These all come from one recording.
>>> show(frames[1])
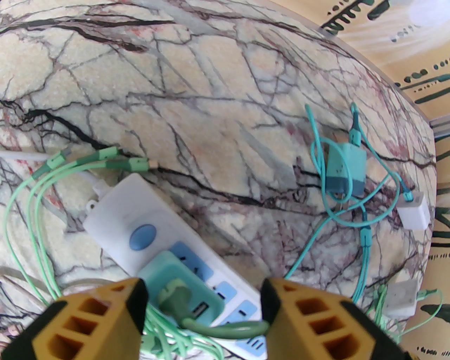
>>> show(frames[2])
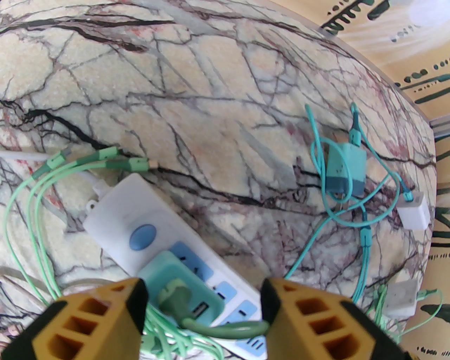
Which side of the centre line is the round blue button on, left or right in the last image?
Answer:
left
